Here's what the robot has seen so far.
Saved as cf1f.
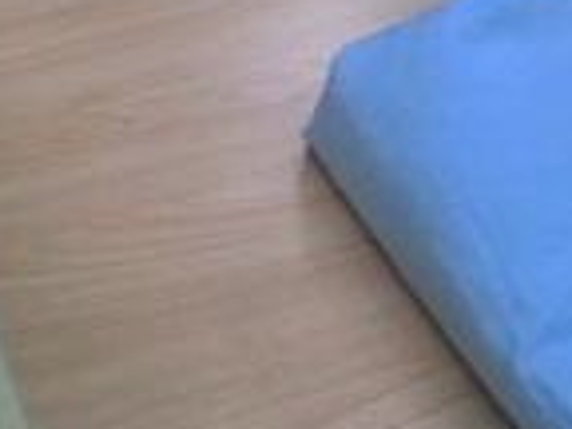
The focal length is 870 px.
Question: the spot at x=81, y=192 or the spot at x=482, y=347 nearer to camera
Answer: The spot at x=482, y=347.

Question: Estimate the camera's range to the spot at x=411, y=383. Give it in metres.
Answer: Roughly 0.265 metres.

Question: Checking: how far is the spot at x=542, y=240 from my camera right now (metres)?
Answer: Roughly 0.255 metres.

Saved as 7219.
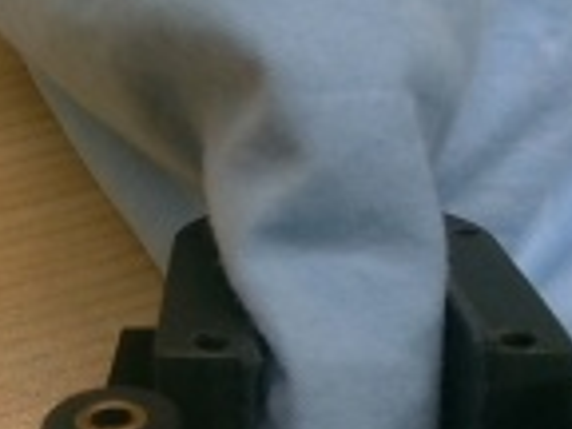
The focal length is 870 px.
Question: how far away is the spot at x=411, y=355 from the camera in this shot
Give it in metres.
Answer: Roughly 0.082 metres.

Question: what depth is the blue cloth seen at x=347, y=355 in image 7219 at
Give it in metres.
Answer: Roughly 0.080 metres.

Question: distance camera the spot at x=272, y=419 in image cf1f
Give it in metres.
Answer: Roughly 0.252 metres.

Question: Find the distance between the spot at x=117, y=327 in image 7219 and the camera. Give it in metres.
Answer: Roughly 0.121 metres.

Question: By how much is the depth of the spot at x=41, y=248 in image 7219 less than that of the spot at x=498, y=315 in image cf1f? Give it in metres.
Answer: 0.118 metres.

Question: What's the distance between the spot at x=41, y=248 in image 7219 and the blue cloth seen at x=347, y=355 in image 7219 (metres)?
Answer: Roughly 0.062 metres.

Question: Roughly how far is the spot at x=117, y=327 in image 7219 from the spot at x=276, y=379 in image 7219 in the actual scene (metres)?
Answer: Roughly 0.047 metres.

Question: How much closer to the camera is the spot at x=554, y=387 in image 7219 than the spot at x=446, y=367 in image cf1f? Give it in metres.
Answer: 0.194 metres.

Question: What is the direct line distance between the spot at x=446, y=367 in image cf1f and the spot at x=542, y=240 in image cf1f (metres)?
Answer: Roughly 0.050 metres.

